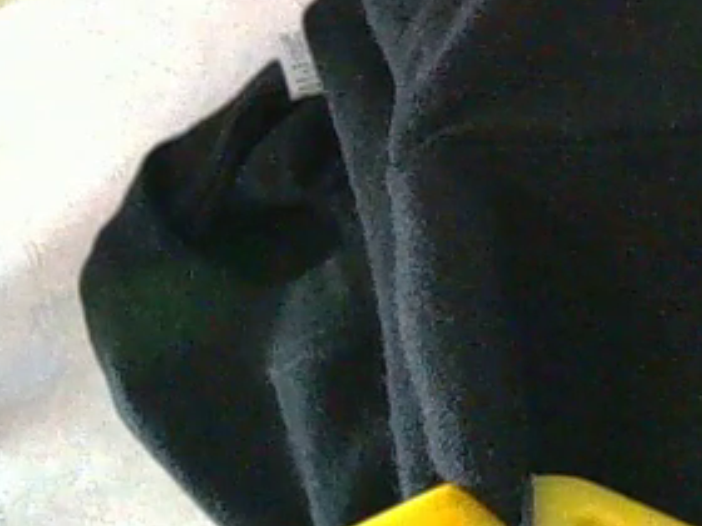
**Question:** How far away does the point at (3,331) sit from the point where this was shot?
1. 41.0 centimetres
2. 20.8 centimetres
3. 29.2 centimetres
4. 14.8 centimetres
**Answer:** 1

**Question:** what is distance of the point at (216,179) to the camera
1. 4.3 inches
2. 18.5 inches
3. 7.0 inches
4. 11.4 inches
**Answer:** 4

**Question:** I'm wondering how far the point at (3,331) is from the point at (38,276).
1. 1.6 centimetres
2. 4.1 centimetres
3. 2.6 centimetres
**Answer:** 3

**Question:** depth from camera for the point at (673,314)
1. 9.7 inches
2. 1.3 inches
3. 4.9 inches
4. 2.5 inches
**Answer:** 3

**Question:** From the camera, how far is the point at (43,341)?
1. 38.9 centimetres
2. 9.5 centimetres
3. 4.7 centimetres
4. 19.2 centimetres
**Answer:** 1

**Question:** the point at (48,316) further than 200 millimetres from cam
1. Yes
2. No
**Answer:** 1

